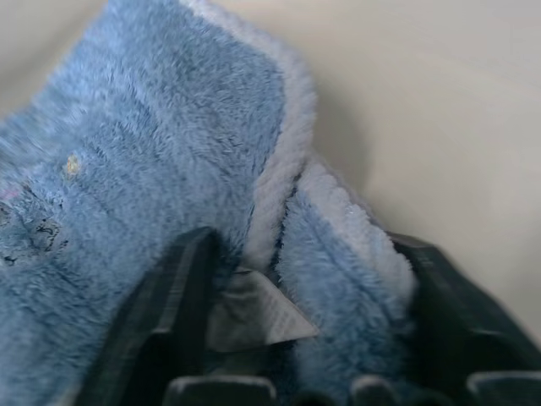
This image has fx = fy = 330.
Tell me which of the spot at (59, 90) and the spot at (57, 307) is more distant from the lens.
the spot at (59, 90)

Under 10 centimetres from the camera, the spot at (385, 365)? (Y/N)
Y

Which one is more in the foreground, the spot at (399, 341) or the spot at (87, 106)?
the spot at (399, 341)

